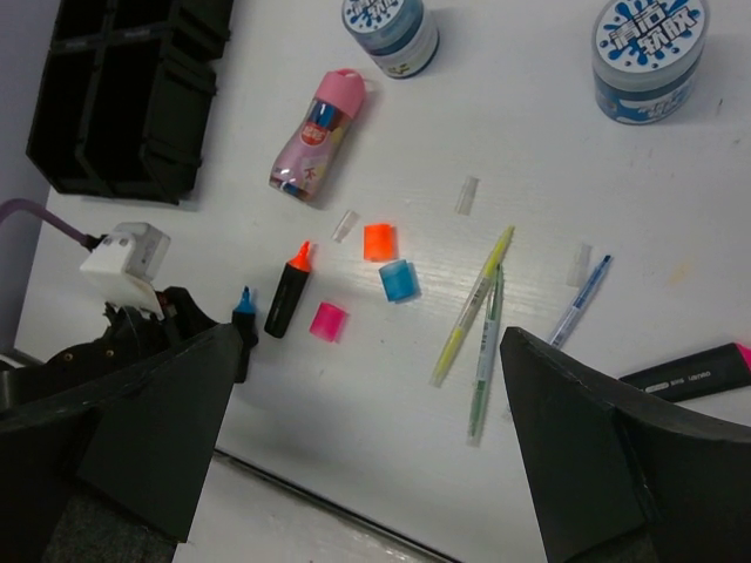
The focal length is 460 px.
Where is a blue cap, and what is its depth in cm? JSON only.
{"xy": [400, 284], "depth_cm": 40.0}
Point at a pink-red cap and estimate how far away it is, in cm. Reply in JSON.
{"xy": [343, 87], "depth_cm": 42.2}
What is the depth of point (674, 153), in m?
0.326
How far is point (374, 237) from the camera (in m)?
0.414
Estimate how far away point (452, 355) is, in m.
0.379
